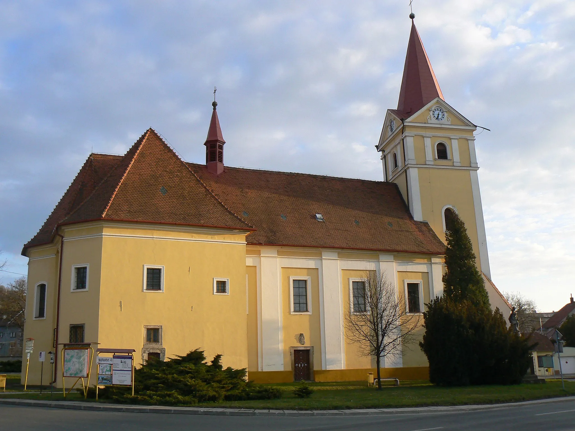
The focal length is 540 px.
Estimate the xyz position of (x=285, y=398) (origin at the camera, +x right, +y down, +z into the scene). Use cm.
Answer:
(-6, 670, 1978)

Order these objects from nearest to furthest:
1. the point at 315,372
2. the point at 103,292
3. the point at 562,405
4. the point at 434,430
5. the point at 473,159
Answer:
the point at 434,430, the point at 562,405, the point at 103,292, the point at 315,372, the point at 473,159

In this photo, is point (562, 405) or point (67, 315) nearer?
point (562, 405)

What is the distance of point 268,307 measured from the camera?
2848 centimetres

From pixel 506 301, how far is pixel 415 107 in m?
14.8

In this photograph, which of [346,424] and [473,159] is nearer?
[346,424]

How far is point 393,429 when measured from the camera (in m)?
12.7

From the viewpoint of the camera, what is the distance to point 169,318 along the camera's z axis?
78.0 feet

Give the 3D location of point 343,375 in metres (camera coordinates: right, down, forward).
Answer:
(3.06, 8.77, 29.50)

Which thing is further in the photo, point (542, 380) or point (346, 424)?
point (542, 380)

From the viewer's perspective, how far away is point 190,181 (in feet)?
88.2

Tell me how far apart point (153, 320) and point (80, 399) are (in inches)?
207

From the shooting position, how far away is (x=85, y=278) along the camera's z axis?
23625mm

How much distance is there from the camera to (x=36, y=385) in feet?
82.6

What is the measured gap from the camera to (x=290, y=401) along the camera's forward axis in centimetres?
1805

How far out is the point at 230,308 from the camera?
82.8 ft

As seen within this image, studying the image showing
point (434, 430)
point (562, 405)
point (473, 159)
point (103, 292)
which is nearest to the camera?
point (434, 430)

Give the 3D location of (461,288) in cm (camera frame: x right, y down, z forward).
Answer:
(993, 417, 3077)

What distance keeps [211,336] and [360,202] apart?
15215 mm

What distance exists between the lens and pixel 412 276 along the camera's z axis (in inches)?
1293

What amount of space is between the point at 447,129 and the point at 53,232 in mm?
26562

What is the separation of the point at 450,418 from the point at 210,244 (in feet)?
45.2

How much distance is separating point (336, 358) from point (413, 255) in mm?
8056
